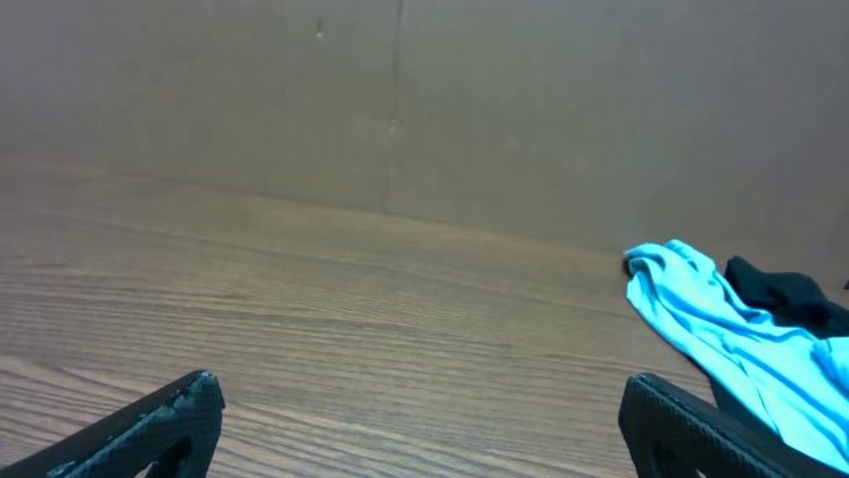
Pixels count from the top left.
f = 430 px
### Which way is the T-shirt near (718, 331), left or right of the gripper jaws?
To center on the T-shirt near (718, 331), the arm must translate right.

### From this vantage point, how far off is the T-shirt near (718, 331) (inches)?
Measured from the camera, the T-shirt near (718, 331) is 17 inches away.

